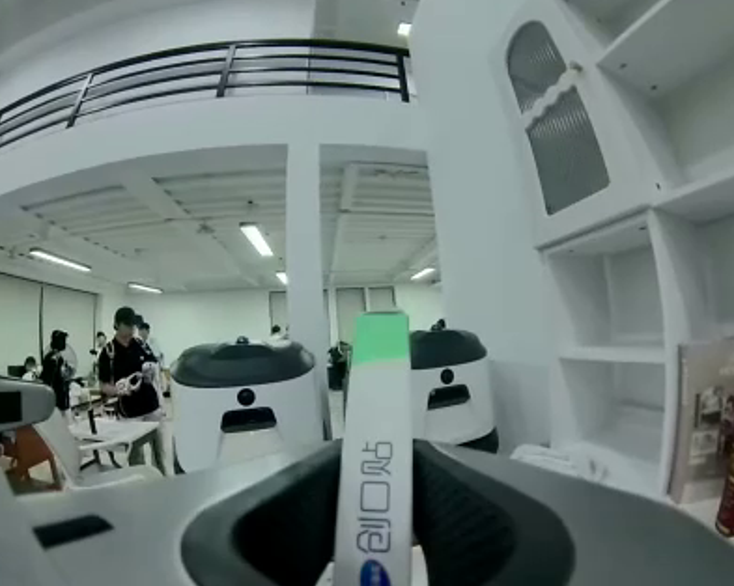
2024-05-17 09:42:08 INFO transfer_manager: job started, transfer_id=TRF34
- If I'm looking through this camera, how far away is the surface at (622,474)?
- 15.0 inches
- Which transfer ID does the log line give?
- The transfer ID in the log line is TRF34.
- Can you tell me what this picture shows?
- A wide-angle view of a bright white indoor space with a slim white and green box held up close, empty shelves on the right, two rounded white and dark machines behind, and people around tables on the left.
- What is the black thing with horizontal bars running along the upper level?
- A railing
- what's the real distance the spot near (376,480) to the surface at (174,172)
- 124.2 inches
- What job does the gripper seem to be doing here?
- Holding a slim box
- Give the depth of the spot near (376,480) relative to the camera.
- 3.4 inches
